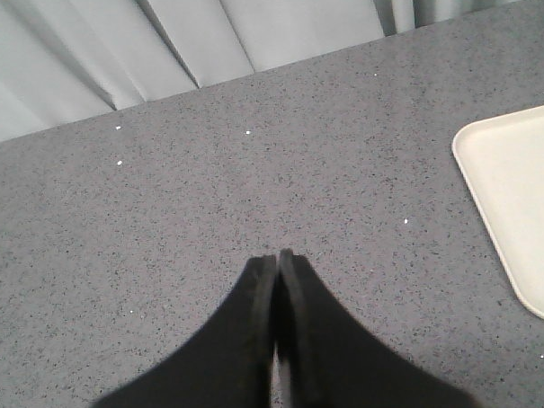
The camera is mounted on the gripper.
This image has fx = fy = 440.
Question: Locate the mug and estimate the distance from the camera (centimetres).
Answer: I can't tell, because I don't see any mug.

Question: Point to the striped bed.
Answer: I don't see a striped bed.

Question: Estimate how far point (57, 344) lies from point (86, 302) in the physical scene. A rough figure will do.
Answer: 5 centimeters

